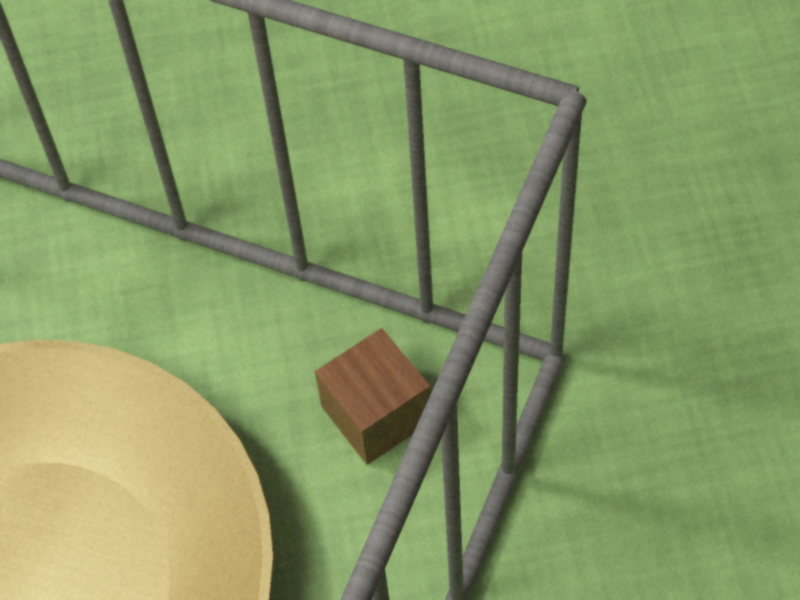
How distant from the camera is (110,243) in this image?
0.614m

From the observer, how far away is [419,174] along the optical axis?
1.682ft

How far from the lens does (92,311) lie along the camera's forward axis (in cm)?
60.1

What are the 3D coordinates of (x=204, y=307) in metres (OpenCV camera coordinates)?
(-0.068, 0.003, 0.600)

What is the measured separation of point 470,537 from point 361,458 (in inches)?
1.83

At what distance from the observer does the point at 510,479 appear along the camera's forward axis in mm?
556

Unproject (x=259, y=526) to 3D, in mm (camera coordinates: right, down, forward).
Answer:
(-43, 70, 533)

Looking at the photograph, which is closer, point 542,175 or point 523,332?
point 542,175

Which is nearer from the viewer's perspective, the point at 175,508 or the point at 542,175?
the point at 542,175

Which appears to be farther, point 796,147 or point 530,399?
point 796,147

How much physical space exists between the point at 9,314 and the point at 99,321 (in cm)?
3.2

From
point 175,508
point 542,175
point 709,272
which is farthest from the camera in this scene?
point 709,272

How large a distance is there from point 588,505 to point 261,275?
0.140 m

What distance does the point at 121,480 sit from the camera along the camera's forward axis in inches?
22.22

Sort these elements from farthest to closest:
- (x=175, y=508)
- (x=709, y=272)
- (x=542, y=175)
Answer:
(x=709, y=272) > (x=175, y=508) > (x=542, y=175)

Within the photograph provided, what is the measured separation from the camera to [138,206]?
0.613m

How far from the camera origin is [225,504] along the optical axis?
54.4 centimetres

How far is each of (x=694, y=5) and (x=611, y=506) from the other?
0.207 m

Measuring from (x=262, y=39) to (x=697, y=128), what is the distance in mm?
204

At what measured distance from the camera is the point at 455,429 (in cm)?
42.9

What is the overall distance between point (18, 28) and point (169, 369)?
0.162m

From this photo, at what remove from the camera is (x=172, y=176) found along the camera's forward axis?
0.580 meters

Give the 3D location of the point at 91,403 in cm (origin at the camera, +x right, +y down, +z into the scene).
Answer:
(-10.1, 3.4, 56.7)
